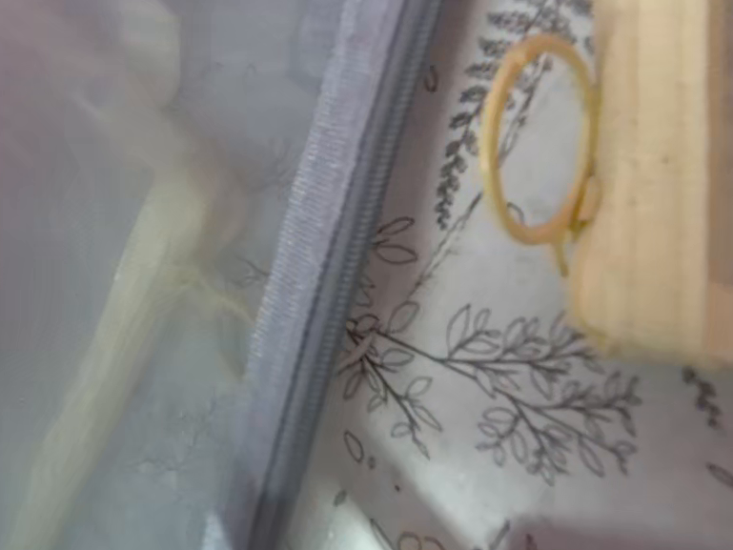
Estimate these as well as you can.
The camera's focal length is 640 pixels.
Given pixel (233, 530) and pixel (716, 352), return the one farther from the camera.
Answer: pixel (233, 530)
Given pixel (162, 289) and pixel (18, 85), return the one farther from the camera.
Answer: pixel (18, 85)
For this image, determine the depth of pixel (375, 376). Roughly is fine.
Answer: about 11 centimeters
